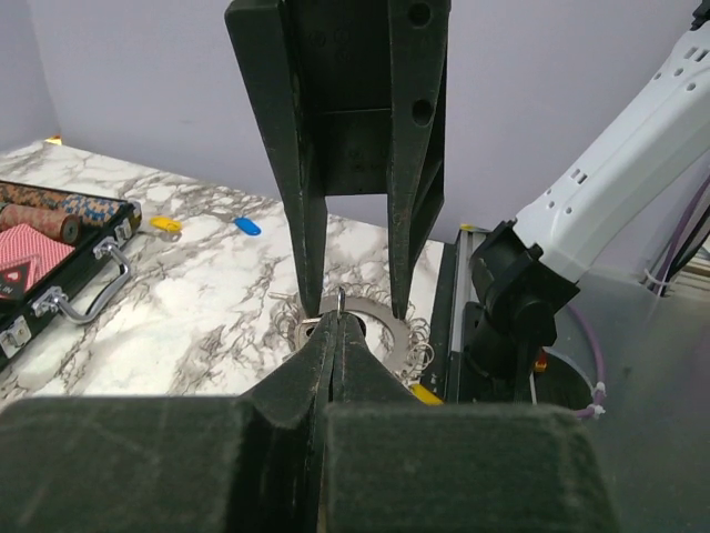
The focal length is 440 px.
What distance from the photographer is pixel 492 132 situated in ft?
2.016

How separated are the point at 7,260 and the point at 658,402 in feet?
2.243

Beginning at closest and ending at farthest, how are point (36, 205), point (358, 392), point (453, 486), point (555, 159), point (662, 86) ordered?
point (453, 486)
point (358, 392)
point (662, 86)
point (36, 205)
point (555, 159)

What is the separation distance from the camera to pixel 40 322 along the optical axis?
15.26 inches

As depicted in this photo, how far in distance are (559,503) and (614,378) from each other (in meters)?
0.525

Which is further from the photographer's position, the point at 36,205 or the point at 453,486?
the point at 36,205

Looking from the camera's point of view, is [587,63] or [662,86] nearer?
[662,86]

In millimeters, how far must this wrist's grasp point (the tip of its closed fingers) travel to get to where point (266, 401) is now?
74

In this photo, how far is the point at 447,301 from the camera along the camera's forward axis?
21.53 inches

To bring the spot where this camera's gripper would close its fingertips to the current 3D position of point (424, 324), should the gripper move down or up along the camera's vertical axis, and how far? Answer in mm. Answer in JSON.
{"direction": "down", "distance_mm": 42}

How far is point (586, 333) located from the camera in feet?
1.726

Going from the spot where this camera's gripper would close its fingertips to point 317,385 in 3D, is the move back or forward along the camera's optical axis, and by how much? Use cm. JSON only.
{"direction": "back", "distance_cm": 6.3}

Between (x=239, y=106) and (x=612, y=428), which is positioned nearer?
(x=612, y=428)

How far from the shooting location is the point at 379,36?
0.544 ft

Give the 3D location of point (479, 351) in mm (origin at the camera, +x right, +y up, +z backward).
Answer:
(121, -79, -432)

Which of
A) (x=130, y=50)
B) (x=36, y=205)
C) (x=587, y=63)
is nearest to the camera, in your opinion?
(x=36, y=205)

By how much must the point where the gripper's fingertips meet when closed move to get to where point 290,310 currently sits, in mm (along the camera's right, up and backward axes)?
(-69, -24, -333)

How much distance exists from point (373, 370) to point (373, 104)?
13.2 centimetres

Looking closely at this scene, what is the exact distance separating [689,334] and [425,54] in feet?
1.959

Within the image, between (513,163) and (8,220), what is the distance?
2.097 ft

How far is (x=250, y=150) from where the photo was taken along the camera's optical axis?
2.344 ft

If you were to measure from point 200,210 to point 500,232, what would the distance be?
1.428 feet

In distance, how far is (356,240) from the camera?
631mm

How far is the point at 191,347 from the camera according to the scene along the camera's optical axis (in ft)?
1.364

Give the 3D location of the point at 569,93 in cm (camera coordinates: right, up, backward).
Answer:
(27.8, 23.3, -56.5)

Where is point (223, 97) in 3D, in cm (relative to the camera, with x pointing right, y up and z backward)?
(-21.1, 27.4, -67.8)

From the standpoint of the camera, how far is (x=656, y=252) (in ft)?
2.081
